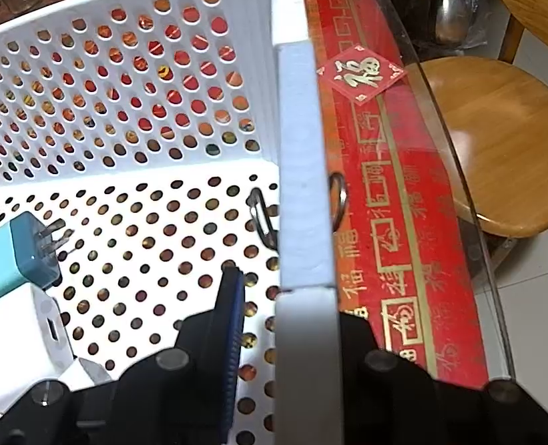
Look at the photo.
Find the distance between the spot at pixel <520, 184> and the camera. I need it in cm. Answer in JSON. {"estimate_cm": 61.9}
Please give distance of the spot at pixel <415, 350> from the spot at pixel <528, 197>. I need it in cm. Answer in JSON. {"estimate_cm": 56.8}
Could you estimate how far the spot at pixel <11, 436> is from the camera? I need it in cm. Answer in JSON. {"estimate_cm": 5.4}
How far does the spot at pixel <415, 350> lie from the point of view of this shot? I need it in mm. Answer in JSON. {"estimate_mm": 181}
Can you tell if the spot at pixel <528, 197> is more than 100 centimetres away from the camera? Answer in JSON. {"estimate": false}
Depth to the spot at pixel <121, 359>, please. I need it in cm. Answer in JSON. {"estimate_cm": 18.5}
